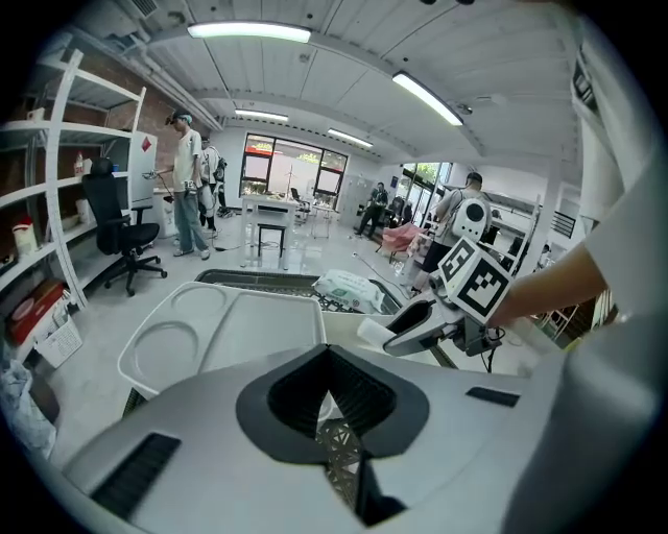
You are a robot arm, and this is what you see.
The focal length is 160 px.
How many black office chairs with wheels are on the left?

One

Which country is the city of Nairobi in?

Nairobi is in Kenya.

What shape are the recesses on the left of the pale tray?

They are round.

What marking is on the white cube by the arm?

Black square marker patterns

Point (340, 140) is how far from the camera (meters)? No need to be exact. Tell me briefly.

The camera is 4.4 metres from point (340, 140).

